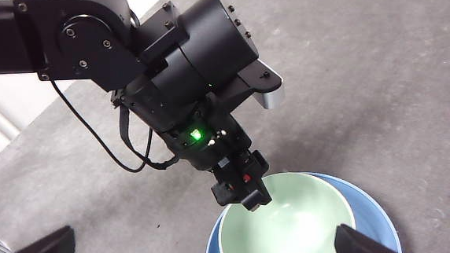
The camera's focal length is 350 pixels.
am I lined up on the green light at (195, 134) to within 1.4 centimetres No.
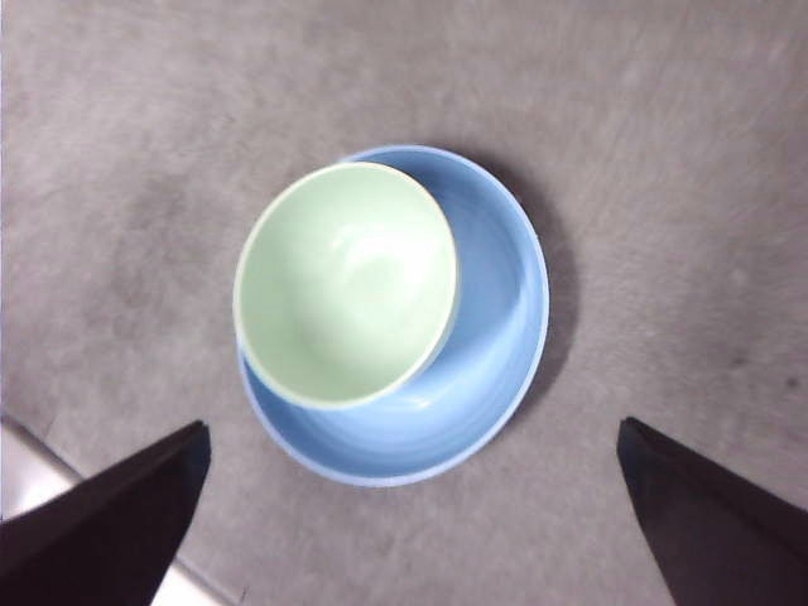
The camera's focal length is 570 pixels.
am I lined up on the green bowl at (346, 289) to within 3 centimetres No.
